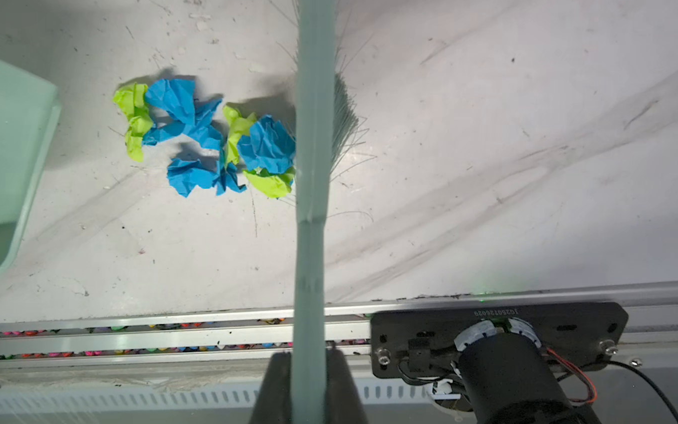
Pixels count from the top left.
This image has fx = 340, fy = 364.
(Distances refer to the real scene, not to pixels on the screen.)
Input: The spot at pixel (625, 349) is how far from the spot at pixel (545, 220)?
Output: 15.8 cm
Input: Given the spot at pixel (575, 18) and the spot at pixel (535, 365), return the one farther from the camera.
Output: The spot at pixel (535, 365)
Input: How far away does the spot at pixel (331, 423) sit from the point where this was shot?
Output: 7.3 cm
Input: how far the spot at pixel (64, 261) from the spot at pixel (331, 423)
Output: 28.0 cm
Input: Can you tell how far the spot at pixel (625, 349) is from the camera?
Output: 32.5 cm
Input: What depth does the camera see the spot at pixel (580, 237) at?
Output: 26.2 cm
